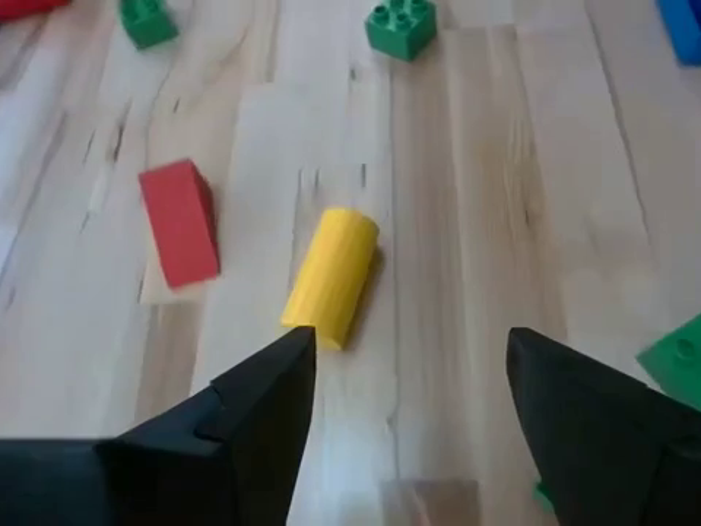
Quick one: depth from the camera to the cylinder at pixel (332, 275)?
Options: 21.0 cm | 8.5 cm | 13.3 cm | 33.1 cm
21.0 cm
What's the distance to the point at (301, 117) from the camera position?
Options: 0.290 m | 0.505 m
0.290 m
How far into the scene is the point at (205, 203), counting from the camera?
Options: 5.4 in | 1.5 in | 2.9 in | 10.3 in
10.3 in
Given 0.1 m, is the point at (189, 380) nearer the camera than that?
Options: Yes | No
No
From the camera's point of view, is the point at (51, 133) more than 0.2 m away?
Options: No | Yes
Yes
